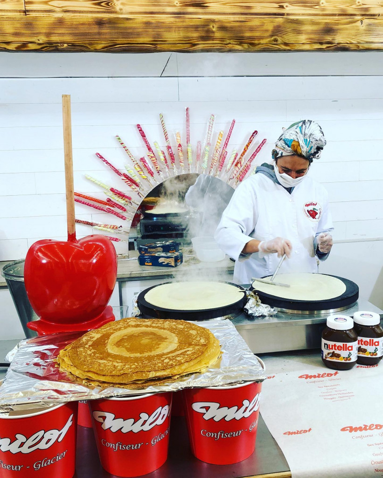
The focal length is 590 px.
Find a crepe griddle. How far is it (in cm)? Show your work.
Location: (189, 313)
Edges: (139, 308), (243, 306)
Apparent size = √((243 - 139)² + (308 - 306)²) = 104 px
Physical size ≈ 36.0 cm
Depth = focal length × physical size / apparent size = 590 × 36.0 / 104 = 204.2 cm
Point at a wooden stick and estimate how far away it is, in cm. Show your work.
Location: (68, 169)
Edges: (65, 94), (72, 241)
Apparent size = √((72 - 65)² + (241 - 94)²) = 147 px
Physical size ≈ 43.3 cm
Depth = focal length × physical size / apparent size = 590 × 43.3 / 147 = 173.8 cm
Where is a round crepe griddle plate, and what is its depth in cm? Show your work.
Location: (314, 304)
Edges: (261, 301), (358, 296)
Apparent size = √((358 - 261)² + (301 - 296)²) = 97 px
Physical size ≈ 34.8 cm
Depth = focal length × physical size / apparent size = 590 × 34.8 / 97 = 211.7 cm
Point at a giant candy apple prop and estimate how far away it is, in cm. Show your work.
Location: (70, 269)
Edges: (68, 96), (70, 330)
Apparent size = √((70 - 68)² + (330 - 96)²) = 234 px
Physical size ≈ 70.3 cm
Depth = focal length × physical size / apparent size = 590 × 70.3 / 234 = 177.3 cm
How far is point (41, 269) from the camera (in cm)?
172.7
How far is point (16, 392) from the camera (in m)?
1.406
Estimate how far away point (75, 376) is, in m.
1.487
